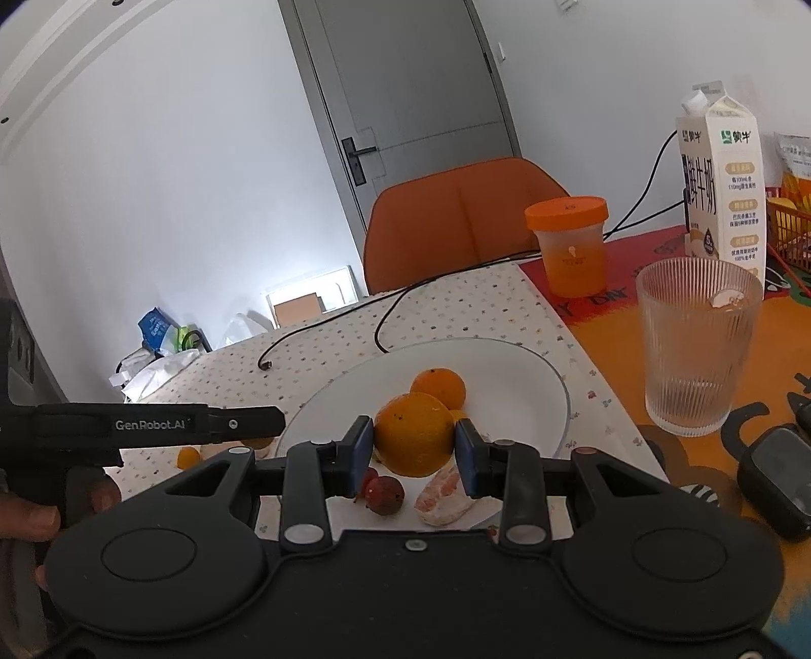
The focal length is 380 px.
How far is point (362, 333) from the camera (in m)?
0.500
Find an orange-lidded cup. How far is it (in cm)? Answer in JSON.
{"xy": [567, 225], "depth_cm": 37.5}
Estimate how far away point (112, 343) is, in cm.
186.6
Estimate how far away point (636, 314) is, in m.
0.351
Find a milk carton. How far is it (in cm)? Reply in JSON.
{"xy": [722, 199], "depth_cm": 24.8}
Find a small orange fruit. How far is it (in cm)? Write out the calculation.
Position in the image: (440, 383)
Endpoints: (418, 375), (465, 397)
Size in the image = sqrt((465 - 418)^2 + (397 - 375)^2) = 52 px
Real size ≈ 4.0 cm
Distance = focal length * real size / size in the image = 380 * 4.0 / 52 = 29.2 cm
